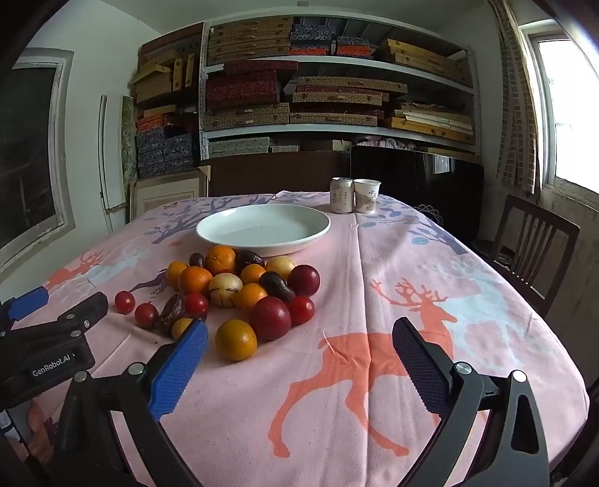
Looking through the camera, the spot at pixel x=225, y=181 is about 133.8 cm away.
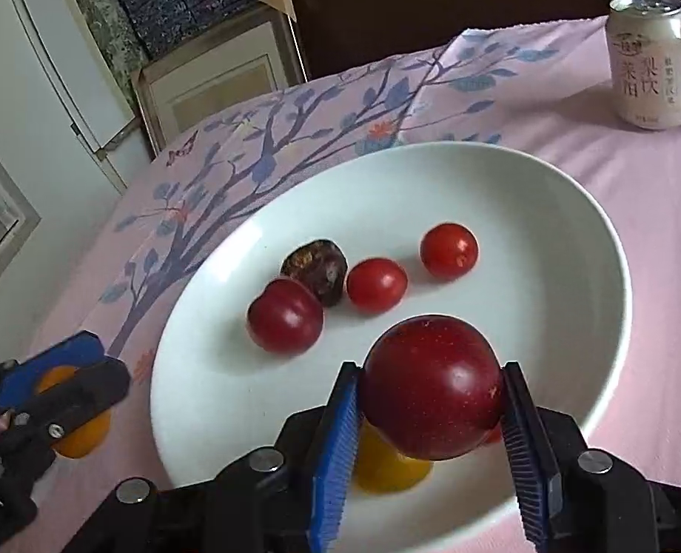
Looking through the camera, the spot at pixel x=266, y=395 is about 24.2 cm away.
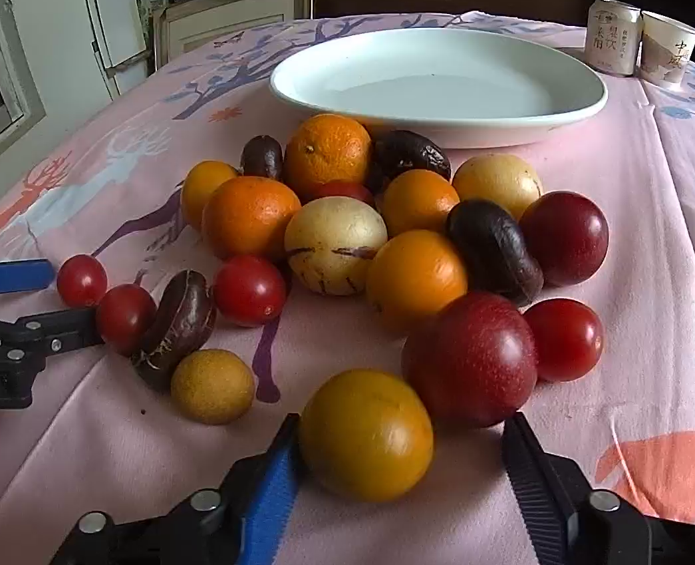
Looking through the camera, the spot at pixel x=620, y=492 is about 9.2 cm away.
